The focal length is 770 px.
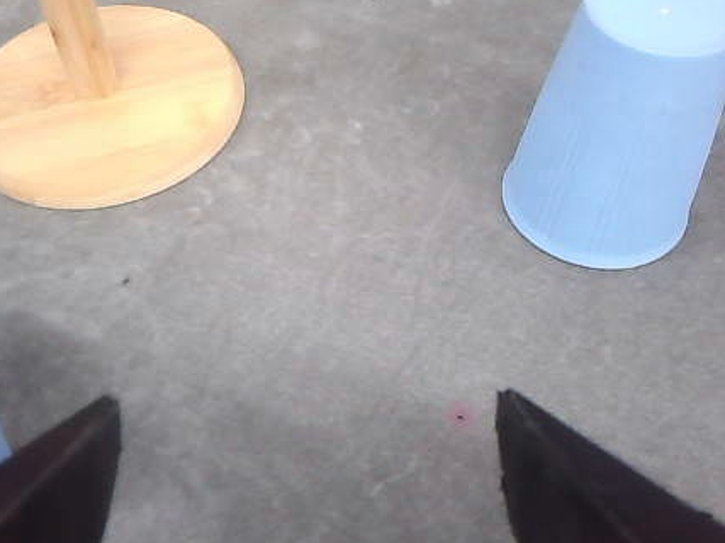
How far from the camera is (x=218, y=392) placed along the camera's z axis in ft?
1.028

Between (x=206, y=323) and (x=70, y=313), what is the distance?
62 millimetres

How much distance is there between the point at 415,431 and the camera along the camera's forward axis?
0.305 meters

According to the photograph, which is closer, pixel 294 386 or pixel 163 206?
pixel 294 386

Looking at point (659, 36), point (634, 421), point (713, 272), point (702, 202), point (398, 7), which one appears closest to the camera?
point (659, 36)

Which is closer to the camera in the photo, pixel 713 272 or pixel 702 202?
pixel 713 272

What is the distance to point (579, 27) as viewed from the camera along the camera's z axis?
0.968ft

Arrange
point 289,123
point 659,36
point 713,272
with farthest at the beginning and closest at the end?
1. point 289,123
2. point 713,272
3. point 659,36

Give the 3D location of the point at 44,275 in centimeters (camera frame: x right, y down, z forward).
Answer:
(-14.6, 0.2, 34.6)

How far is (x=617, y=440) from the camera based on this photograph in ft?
1.003

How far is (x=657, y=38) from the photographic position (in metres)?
0.277

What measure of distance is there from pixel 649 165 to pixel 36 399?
263 mm

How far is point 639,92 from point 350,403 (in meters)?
0.161

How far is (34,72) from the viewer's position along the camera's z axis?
40.7 cm

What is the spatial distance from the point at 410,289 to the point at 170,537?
142 mm

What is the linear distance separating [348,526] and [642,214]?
6.85 inches

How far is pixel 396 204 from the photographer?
14.68 inches

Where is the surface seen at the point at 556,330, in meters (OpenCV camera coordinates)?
(0.081, 0.025, 0.334)

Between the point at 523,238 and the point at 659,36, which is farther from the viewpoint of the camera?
the point at 523,238

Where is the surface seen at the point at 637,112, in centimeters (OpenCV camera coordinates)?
(10.2, -5.9, 29.2)

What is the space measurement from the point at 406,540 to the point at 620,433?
3.67 inches

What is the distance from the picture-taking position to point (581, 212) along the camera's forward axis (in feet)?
1.096

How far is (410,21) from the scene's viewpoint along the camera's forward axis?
455 millimetres
